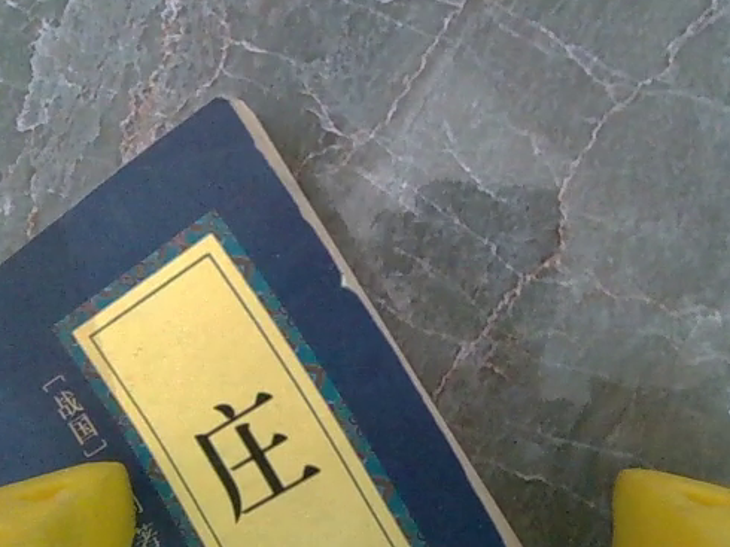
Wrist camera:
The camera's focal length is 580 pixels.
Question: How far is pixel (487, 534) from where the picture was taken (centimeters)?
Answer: About 8.6 cm

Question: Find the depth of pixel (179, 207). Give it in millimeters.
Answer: About 92 mm

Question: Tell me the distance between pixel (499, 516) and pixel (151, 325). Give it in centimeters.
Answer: About 6.2 cm

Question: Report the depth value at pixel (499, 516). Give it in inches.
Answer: About 3.5 in

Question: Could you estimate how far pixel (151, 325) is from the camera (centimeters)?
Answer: About 9.3 cm

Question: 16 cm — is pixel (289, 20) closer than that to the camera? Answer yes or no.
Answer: Yes

